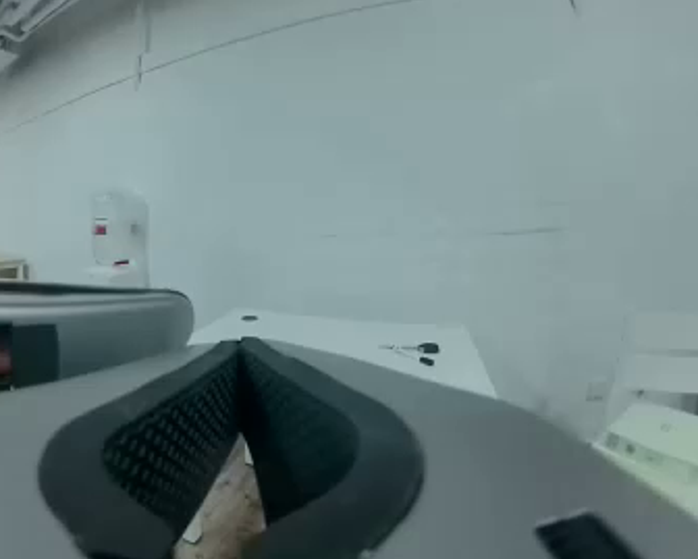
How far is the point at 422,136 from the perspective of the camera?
51.64 inches

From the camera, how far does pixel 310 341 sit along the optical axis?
106.6 cm

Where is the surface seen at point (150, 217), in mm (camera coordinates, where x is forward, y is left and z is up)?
(1620, 1183, 331)

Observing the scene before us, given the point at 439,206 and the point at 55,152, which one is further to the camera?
the point at 55,152

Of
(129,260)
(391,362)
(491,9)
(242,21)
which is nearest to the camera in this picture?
(391,362)

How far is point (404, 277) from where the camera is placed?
56.85 inches

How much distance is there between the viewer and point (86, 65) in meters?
1.482

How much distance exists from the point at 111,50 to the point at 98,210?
4.388ft

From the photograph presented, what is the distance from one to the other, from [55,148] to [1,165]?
52.45 inches

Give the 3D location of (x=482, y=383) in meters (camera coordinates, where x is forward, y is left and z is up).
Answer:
(0.818, -0.332, -0.259)

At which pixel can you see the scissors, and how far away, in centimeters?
(418, 350), 102.3 centimeters

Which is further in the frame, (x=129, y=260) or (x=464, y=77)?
(x=129, y=260)

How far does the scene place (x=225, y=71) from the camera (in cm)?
136.2

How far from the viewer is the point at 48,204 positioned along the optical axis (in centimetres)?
179.9

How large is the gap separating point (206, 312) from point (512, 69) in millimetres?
1923

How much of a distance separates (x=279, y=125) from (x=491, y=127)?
0.971 metres

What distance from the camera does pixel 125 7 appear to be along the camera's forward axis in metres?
1.339

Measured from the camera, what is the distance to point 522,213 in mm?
1318

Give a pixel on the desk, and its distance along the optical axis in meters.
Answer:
[352, 339], 1.103 meters
